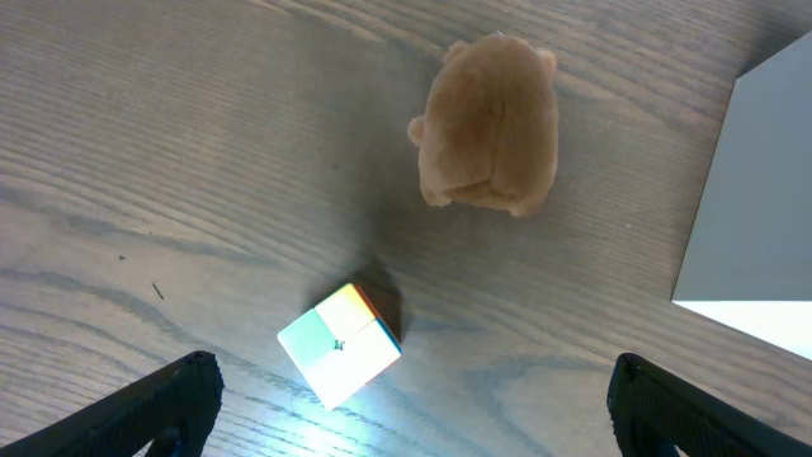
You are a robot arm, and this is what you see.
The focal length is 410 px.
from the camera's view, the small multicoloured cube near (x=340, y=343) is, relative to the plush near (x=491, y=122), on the left.
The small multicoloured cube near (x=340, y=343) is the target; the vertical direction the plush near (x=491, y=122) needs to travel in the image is down.
